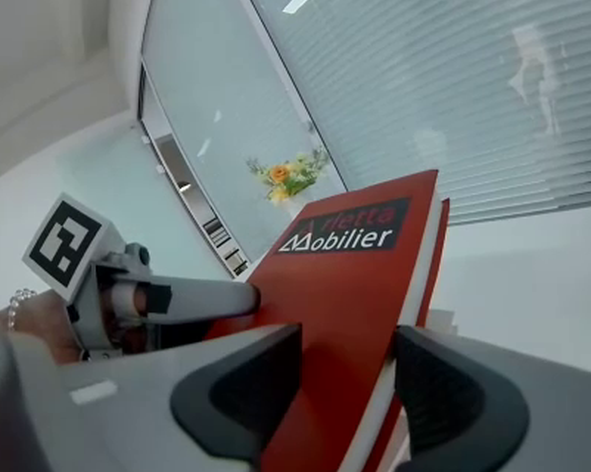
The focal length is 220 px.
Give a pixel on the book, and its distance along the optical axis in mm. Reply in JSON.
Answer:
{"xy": [345, 289], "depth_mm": 128}

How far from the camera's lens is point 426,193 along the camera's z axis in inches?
5.23

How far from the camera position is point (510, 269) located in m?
0.252

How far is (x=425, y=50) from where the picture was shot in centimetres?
29.5

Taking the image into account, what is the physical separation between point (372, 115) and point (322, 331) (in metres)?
0.509

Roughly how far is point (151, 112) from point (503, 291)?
9.252ft

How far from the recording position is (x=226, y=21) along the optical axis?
1.858 ft

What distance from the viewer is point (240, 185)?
107.6 cm

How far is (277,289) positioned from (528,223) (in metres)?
0.478

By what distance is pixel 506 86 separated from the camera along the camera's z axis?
22.7 cm

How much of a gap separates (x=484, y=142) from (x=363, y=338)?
45.9cm

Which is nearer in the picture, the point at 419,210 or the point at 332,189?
the point at 419,210

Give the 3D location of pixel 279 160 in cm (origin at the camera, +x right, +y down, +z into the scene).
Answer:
(-6.4, -27.0, 77.9)

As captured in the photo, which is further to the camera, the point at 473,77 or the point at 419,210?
the point at 473,77

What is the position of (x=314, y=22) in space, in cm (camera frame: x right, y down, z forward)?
(1.9, -51.4, 40.6)

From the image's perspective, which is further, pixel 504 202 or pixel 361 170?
pixel 361 170

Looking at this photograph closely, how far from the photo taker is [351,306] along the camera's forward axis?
120 millimetres

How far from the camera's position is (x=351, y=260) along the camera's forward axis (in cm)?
13.7
